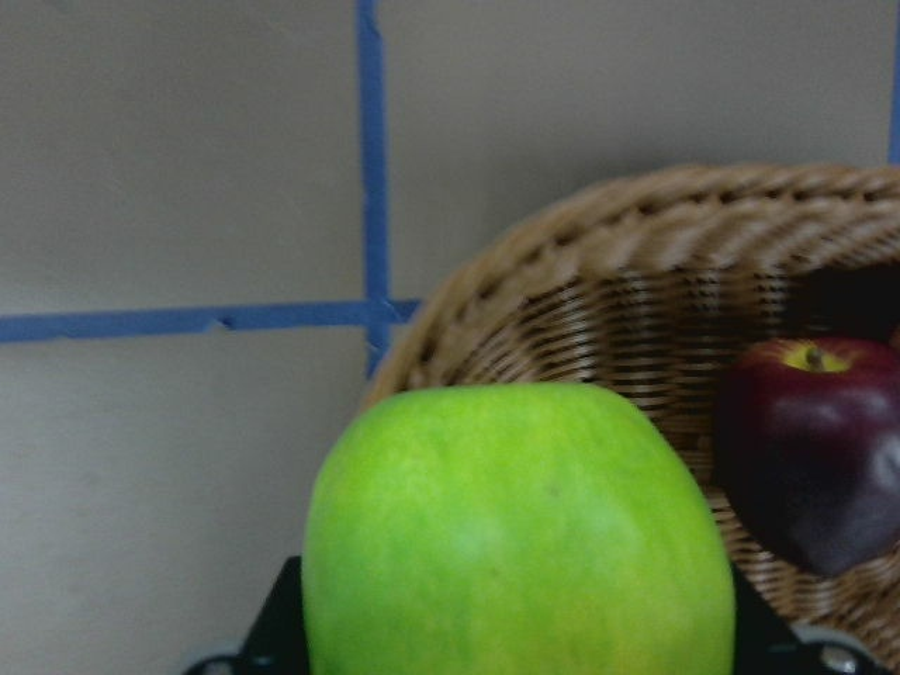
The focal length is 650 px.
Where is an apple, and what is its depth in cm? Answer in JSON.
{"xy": [501, 528], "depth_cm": 13.3}
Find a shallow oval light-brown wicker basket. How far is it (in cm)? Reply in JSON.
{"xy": [633, 287], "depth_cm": 25.6}
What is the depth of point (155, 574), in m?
0.261
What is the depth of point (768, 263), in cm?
25.7
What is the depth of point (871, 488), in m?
0.211
